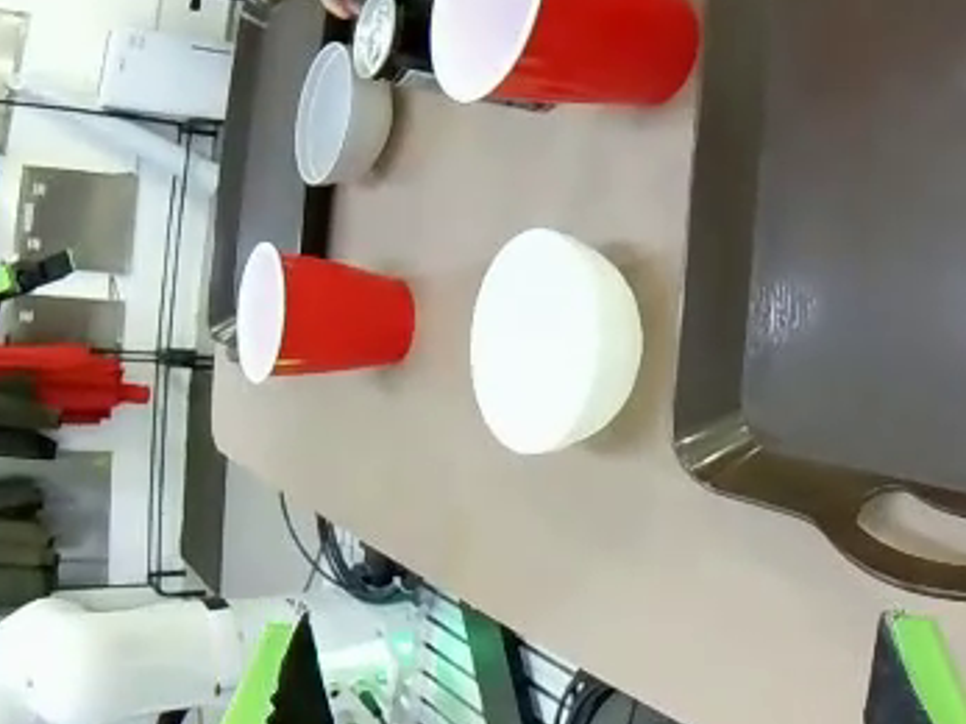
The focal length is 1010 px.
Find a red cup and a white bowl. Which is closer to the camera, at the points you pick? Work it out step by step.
Red cup: at (549, 18), depth ≈ 41.6 cm
White bowl: at (555, 318), depth ≈ 48.9 cm
Compare the depths: 41.6 < 48.9
Closer: red cup
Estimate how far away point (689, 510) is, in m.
0.475
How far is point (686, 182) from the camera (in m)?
0.487
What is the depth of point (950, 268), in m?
0.359
